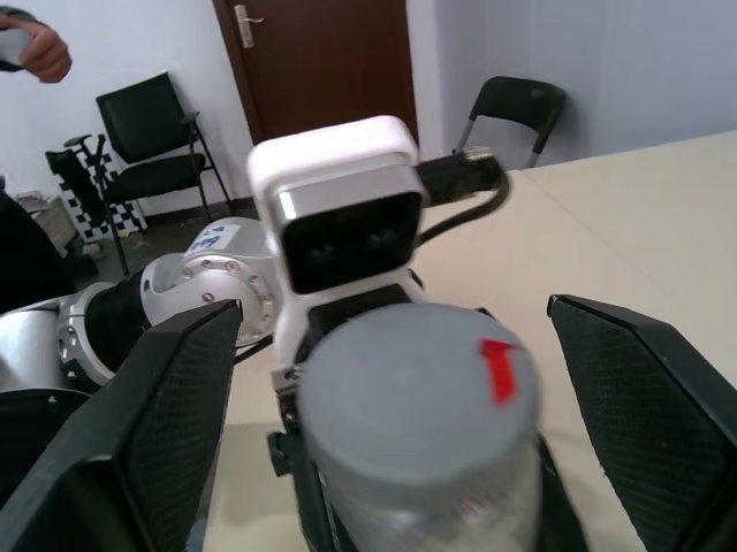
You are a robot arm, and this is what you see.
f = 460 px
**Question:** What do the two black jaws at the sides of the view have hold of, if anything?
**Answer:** They don't appear to be gripping anything yet, though a round grey-topped container sits between them.

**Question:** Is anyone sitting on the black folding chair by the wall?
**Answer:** No, the folding chair is empty.

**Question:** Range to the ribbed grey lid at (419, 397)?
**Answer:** Close to 7.8 cm.

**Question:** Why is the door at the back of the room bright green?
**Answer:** It isn't green; it's dark brown.

